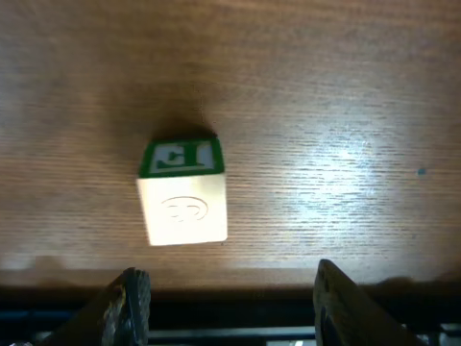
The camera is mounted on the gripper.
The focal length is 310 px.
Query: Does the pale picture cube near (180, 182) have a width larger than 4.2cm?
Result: nope
